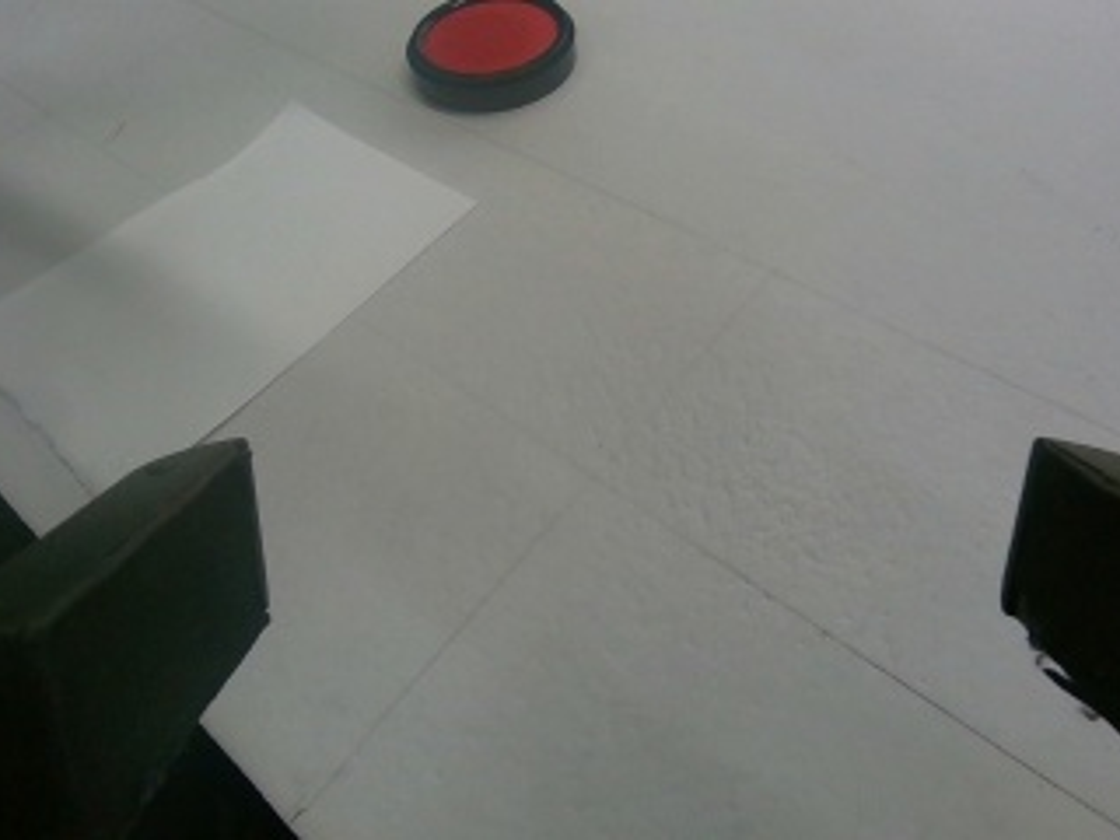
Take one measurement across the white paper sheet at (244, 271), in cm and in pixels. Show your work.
Real span ≈ 15.1 cm
Opposite edges: (29, 415), (405, 165)
Span in pixels = √((405 − 29)² + (415 − 165)²) = 452 px
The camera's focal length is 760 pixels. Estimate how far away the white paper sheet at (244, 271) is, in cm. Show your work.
Distance = focal length × real span ÷ span in pixels = 760 × 15.1 ÷ 452 = 25.4 cm
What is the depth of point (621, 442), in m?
0.21
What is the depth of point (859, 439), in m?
0.21
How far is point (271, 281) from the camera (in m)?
0.26
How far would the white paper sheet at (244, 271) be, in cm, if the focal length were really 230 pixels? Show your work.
Distance = focal length × real span ÷ span in pixels = 230 × 15.1 ÷ 452 = 7.7 cm
